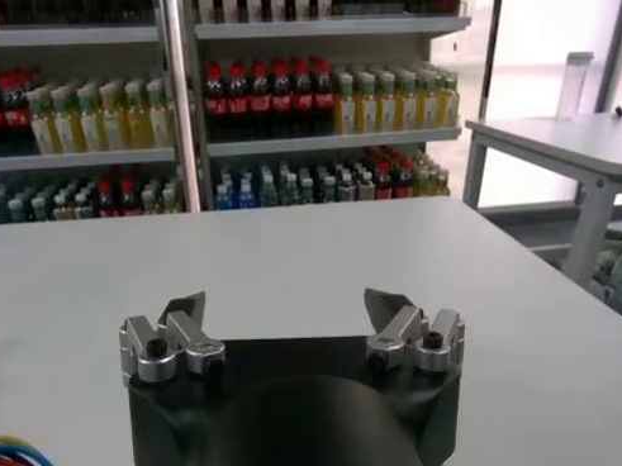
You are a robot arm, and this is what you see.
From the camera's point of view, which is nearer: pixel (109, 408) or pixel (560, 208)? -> pixel (109, 408)
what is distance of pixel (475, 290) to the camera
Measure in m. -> 0.42
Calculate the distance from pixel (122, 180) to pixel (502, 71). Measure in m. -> 1.84
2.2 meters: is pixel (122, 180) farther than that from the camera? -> no
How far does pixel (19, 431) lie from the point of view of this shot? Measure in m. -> 0.27
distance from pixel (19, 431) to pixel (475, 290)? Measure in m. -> 0.40
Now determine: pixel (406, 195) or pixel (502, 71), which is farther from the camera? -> pixel (502, 71)
